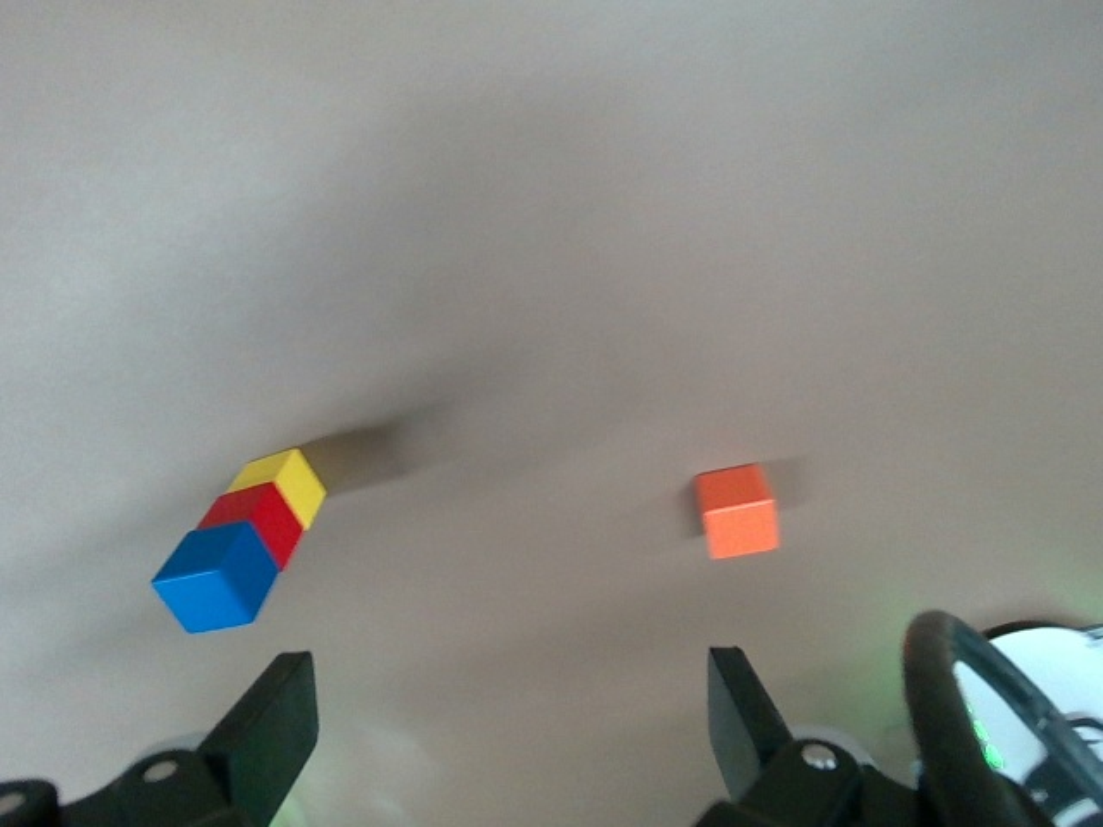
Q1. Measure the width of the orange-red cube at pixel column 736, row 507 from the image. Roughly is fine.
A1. approx. 0.05 meters

